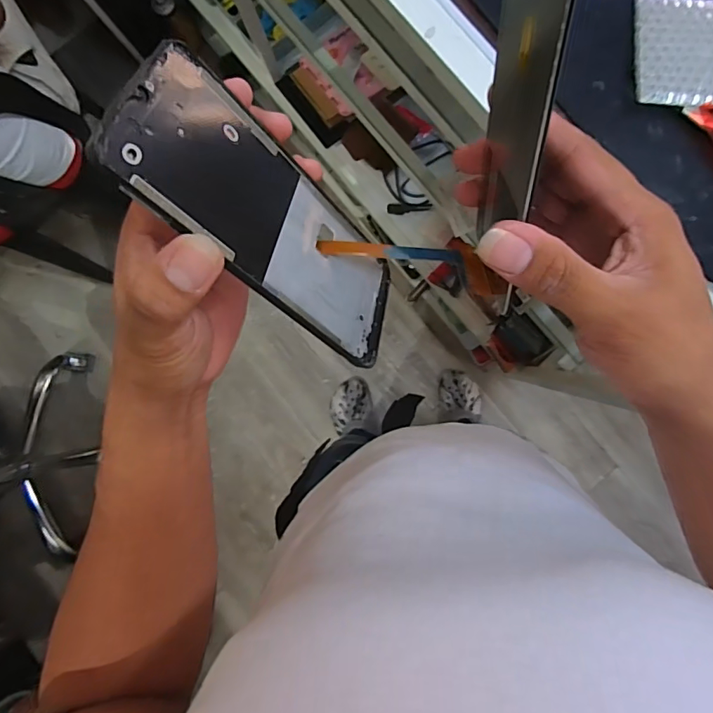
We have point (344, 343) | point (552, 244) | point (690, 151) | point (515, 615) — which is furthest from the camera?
point (690, 151)

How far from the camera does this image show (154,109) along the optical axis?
6.77 inches

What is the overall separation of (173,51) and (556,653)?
0.271 meters

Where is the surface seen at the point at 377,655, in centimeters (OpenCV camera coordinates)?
(0.9, 11.2, 19.7)

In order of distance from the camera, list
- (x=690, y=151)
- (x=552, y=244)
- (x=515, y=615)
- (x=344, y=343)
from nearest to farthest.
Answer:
(x=552, y=244) < (x=515, y=615) < (x=344, y=343) < (x=690, y=151)

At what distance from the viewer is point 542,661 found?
18.4 centimetres

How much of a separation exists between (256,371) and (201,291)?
1.231 metres

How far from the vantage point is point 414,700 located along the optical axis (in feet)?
0.594

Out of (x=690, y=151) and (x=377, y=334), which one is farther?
(x=690, y=151)

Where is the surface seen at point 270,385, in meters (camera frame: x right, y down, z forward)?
(-0.237, 0.067, 1.397)

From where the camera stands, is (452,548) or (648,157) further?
(648,157)

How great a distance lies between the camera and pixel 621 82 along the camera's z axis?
31.4 cm

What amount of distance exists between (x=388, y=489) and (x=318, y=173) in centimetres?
20.6

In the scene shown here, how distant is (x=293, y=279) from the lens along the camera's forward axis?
0.220m

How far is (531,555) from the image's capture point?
23.6 cm

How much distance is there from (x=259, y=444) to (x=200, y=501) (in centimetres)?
112.9

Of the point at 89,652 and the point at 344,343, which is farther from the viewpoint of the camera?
the point at 89,652

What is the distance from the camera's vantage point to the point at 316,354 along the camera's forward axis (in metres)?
1.390

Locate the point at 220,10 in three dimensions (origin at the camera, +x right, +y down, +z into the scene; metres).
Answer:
(-0.308, -0.798, 1.041)

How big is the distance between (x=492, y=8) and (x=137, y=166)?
1.012ft

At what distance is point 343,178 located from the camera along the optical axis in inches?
42.49

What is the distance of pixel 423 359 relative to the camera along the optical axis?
1.372 meters

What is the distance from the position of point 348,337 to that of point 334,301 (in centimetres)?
2.0
